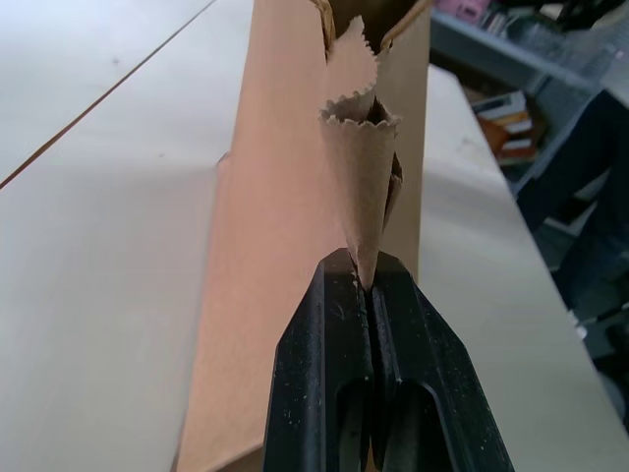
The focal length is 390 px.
**Give the depth of the point at column 363, row 241 relative to the camera. No need to be exact. Say it as you would aloud.**
seventy-three millimetres

**How far would I have to move to get from the point at column 210, row 173 to the point at column 215, row 186 in a straight line? No need to be exact. Say it as you would aloud.**
thirteen millimetres

**The point at column 210, row 173 vs the point at column 21, row 187, which is nearer the lens?**
the point at column 21, row 187

**Guess how far the point at column 337, row 267 is from the lens. No need to be exact. Say it as you would aloud.**
seventy-four millimetres

**Is the point at column 138, row 192 more distant from the camera than 300 millimetres? (yes/no)**
no

**how far is the point at column 337, row 267 from the point at column 138, row 192 in real life
No need to be exact. Say it as you would aloud.**
one hundred eighty-five millimetres

**Quick one: depth of the point at column 215, row 186? No need to be exact. Say it as you would aloud.**
two hundred forty-eight millimetres

